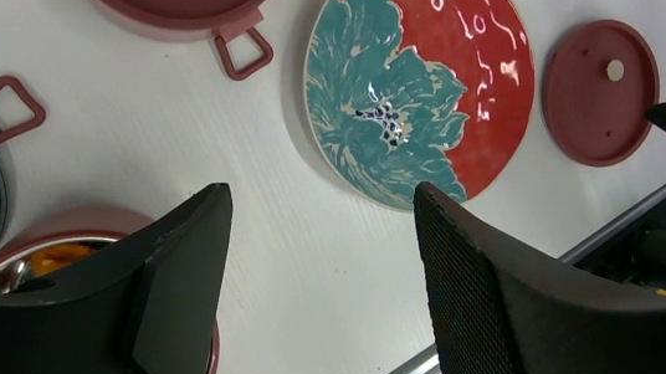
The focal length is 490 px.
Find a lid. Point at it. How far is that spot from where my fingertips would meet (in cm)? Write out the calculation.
Where the fingertips would meet: pixel (318, 195), depth ≈ 14.9 cm
Lid: pixel (600, 78), depth ≈ 48.1 cm
Forward = object depth - fingertip depth = 48.1 - 14.9 = 33.2 cm
Right of the fingertips ≈ 28.4 cm
Down from the fingertips ≈ -7.3 cm
Straight-line distance = √(forward² + right² + down²) = √(33.2² + 28.4² + (-7.3)²) = 44.3 cm
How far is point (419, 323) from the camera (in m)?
0.43
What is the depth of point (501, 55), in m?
0.42
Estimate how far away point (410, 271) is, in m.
0.42
